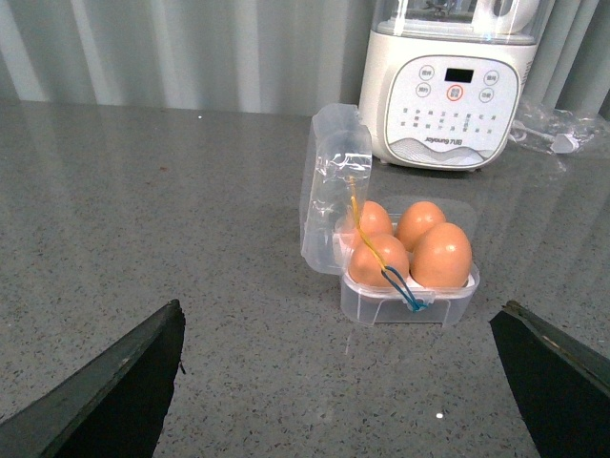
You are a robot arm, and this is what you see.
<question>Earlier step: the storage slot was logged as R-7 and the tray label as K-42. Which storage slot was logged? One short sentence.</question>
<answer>The storage slot was logged as R-7.</answer>
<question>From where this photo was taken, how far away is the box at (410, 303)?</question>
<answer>0.261 m</answer>
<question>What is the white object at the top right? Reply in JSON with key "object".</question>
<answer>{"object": "kitchen appliance with buttons and a small display"}</answer>
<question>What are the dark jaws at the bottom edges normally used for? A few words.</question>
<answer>Gripping and holding objects</answer>
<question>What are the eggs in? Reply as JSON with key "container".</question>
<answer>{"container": "clear plastic box"}</answer>
